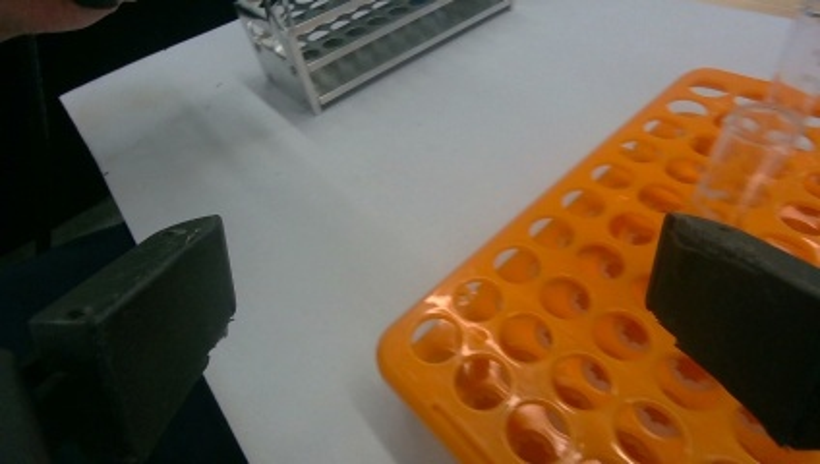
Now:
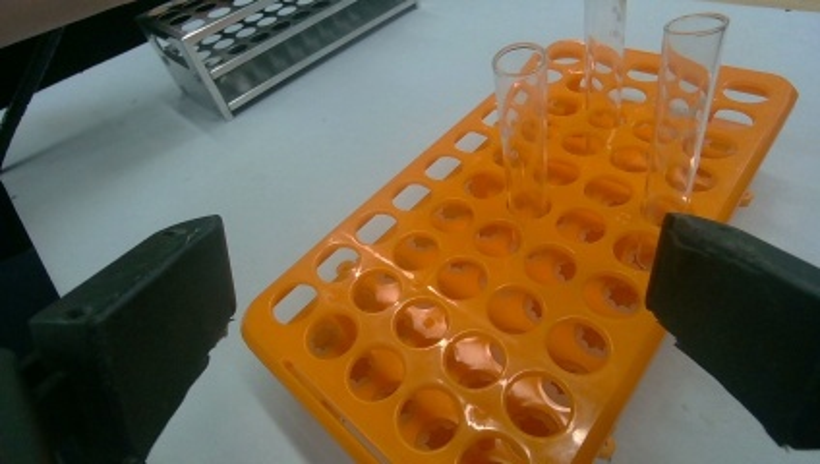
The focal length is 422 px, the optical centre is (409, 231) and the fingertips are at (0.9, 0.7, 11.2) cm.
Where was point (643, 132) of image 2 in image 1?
[811, 185]
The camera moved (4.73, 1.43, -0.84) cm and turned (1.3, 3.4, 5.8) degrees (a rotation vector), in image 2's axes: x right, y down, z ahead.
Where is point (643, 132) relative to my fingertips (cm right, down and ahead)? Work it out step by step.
Match in image 1: (811, 185)
Lens distortion: small
Without the rotation = (811, 185) rotated by (-1.3, -3.4, -5.8) degrees = (759, 160)
Disparity in x = 759 − 643 = 116 px
Pixels from centre = 759 − 409 = 350 px
Depth = (focal length × move right − pixels from centre × move ahead) ÷ disparity = (422 × 4.73 − 350 × (-0.84)) ÷ 116 = (1996.06 − (-294)) ÷ 116 = 2290.06 ÷ 116 = 19.7 cm
Right of the camera = (x − centre x) × depth ÷ focal length = (643 − 409) × 19.7 ÷ 422 = 10.9 cm
Down from the camera = (y − centre y) × depth ÷ focal length = (132 − 231) × 19.7 ÷ 422 = -4.6 cm
Offset = (right, down, depth) − fingertips = (10.9, -4.6, 19.7) − (0.9, 0.7, 11.2) = (10.0, -5.3, 8.5) cm
Between the fingers? no
